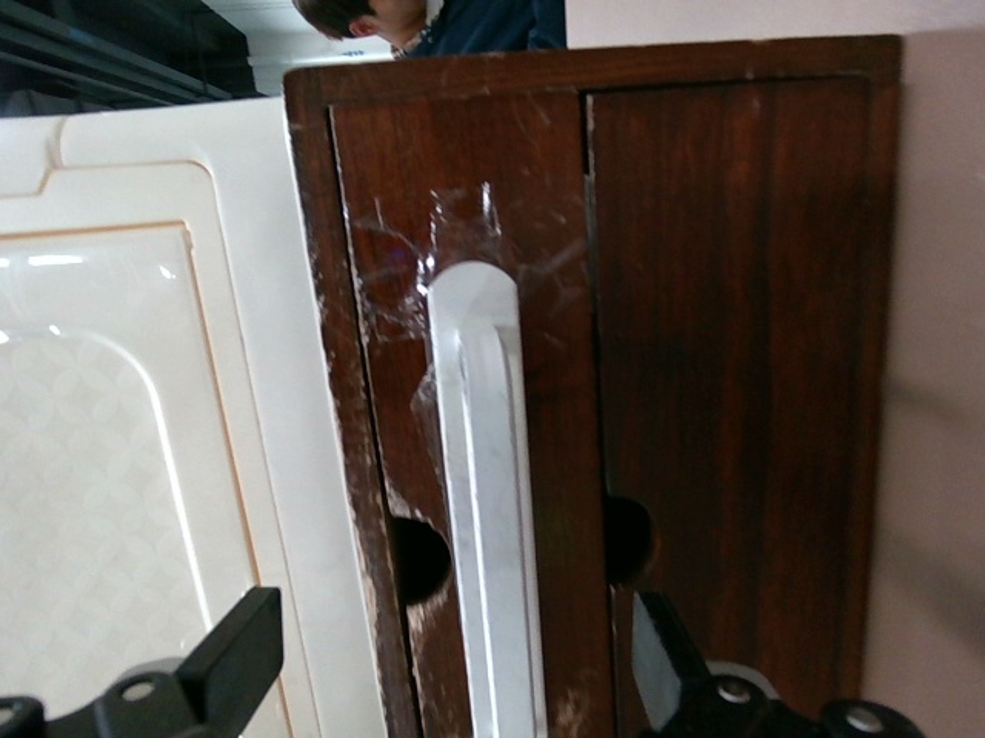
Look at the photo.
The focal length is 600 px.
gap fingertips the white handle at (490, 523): 2.7 centimeters
